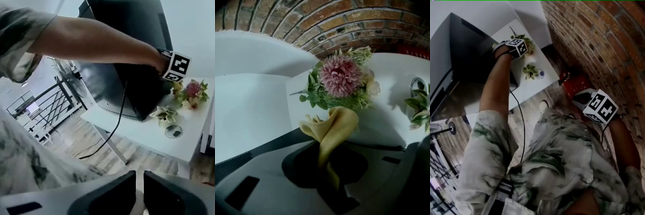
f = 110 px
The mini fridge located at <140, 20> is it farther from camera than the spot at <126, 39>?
Yes
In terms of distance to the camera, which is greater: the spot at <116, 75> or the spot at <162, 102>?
The spot at <162, 102>
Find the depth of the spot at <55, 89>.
3219 millimeters
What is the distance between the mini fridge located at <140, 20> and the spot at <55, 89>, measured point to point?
3276 millimeters
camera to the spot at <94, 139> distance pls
1843 millimeters
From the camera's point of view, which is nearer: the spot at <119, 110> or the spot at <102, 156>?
The spot at <119, 110>
